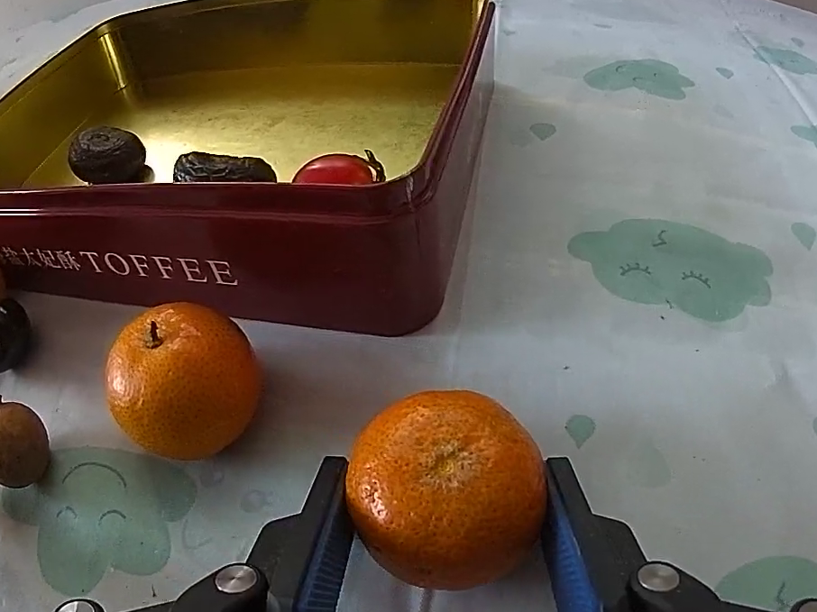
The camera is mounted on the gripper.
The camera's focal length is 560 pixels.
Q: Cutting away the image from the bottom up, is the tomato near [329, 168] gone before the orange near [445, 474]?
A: no
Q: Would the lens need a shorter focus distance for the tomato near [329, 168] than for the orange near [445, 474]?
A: no
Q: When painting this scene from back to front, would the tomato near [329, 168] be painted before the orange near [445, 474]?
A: yes
